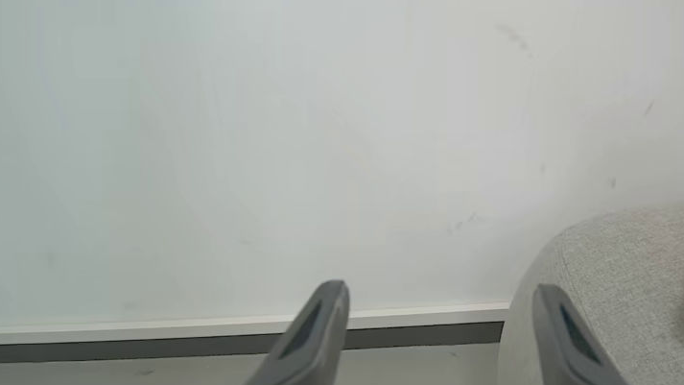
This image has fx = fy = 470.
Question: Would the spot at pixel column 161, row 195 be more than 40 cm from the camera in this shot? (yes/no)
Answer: Yes

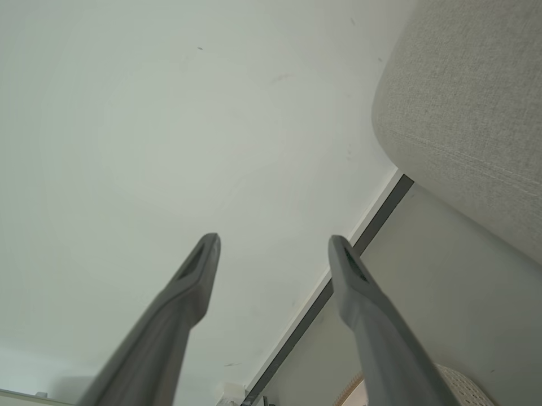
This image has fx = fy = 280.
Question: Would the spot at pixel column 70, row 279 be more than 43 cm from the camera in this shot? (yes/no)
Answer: Yes

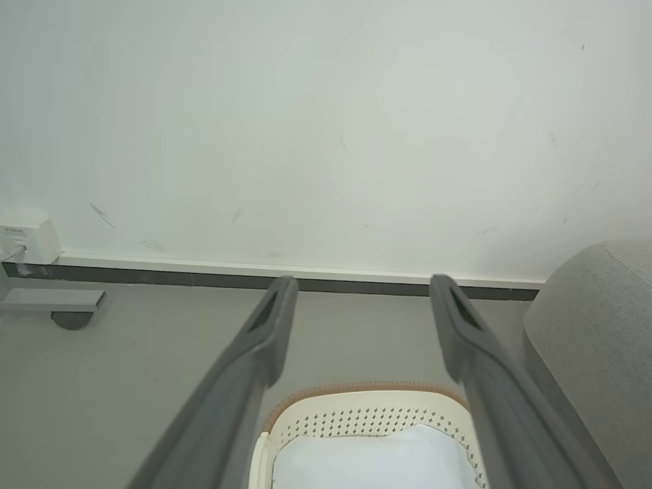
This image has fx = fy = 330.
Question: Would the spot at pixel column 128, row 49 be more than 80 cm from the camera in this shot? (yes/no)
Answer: No

